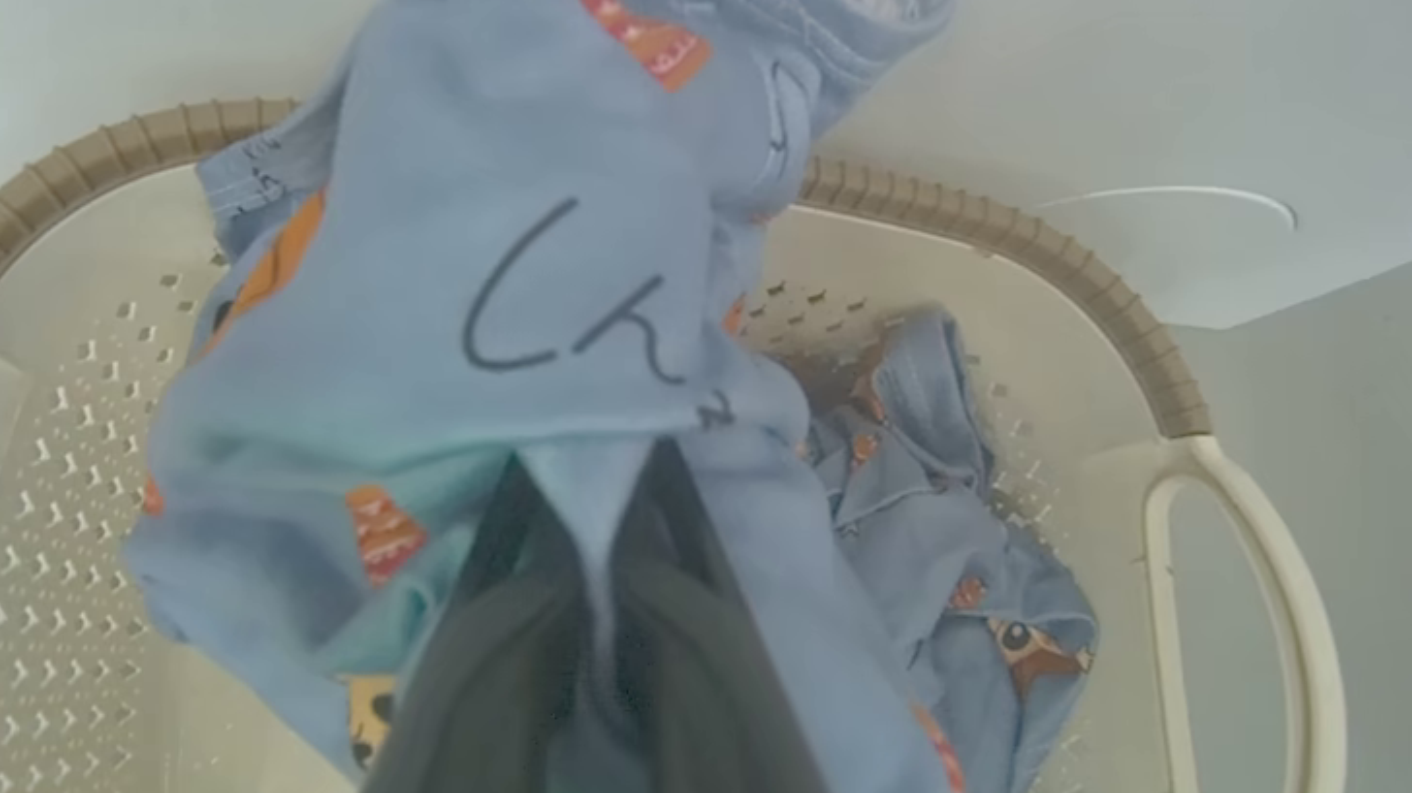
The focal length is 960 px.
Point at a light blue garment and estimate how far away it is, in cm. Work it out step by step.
Pixel: (974, 588)
Edge pixels: (871, 365), (1044, 754)
Size in the image = √((1044 − 871)² + (754 − 365)²) = 426 px
Actual size ≈ 11.0 cm
Distance from the camera = focal length × actual size / size in the image = 960 × 11.0 / 426 = 24.8 cm
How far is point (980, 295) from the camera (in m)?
0.250
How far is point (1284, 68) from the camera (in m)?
0.209
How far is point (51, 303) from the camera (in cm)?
20.2
